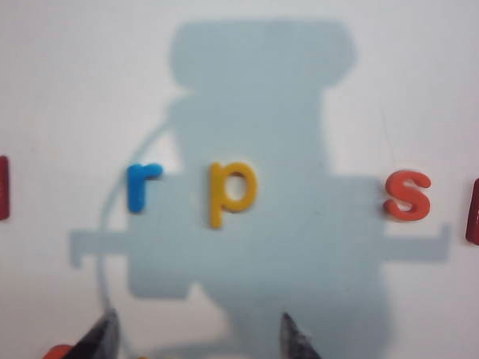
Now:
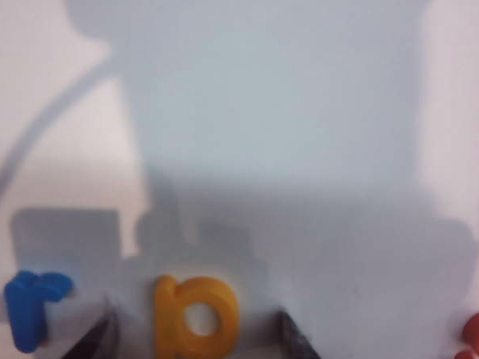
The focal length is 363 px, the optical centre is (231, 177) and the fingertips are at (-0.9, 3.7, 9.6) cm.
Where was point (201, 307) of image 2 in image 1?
[236, 179]
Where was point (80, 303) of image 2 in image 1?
[165, 183]
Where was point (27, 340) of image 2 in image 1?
[136, 202]
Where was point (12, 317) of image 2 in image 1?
[129, 187]
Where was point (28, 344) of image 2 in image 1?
[136, 204]
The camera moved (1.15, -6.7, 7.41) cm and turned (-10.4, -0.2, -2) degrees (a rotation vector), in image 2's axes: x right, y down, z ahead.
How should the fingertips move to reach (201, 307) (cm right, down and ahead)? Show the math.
Same point in image 1: (236, 179)
Lens distortion: small
Without the rotation = (236, 179) rotated by (10.4, 0.2, 2) degrees = (238, 113)
Shift in y = 113 - 307 = -194 px
Pixels from centre = 113 - 177 = -64 px
Depth = (focal length * move down - pixels from centre * move ahead) / shift = (363 * (-6.7) - (-64) * 7.41) / (-194) = (-2432.1 - (-474.24)) / (-194) = -1957.86 / (-194) = 10.1 cm
Right of the camera = (x - centre x) * depth / focal length = (201 - 231) * 10.1 / 363 = -0.8 cm
Down from the camera = (y - centre y) * depth / focal length = (307 - 177) * 10.1 / 363 = 3.6 cm
Offset = (right, down, depth) - fingertips = (-0.8, 3.6, 10.1) - (-0.9, 3.7, 9.6) = (0.1, -0.1, 0.5) cm
Would closing now pinch that exact spot? maybe
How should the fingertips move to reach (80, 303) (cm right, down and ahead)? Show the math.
Same point in image 1: (165, 183)
Lens distortion: small
Without the rotation = (165, 183) rotated by (10.4, 0.2, 2) degrees = (166, 114)
Shift in y = 114 - 303 = -189 px
Pixels from centre = 114 - 177 = -63 px
Depth = (focal length * move down - pixels from centre * move ahead) / shift = (363 * (-6.7) - (-63) * 7.41) / (-189) = (-2432.1 - (-466.83)) / (-189) = -1965.27 / (-189) = 10.4 cm
Right of the camera = (x - centre x) * depth / focal length = (80 - 231) * 10.4 / 363 = -4.3 cm
Down from the camera = (y - centre y) * depth / focal length = (303 - 177) * 10.4 / 363 = 3.6 cm
Offset = (right, down, depth) - fingertips = (-4.3, 3.6, 10.4) - (-0.9, 3.7, 9.6) = (-3.4, -0.1, 0.8) cm
Would closing now pinch that exact spot? maybe
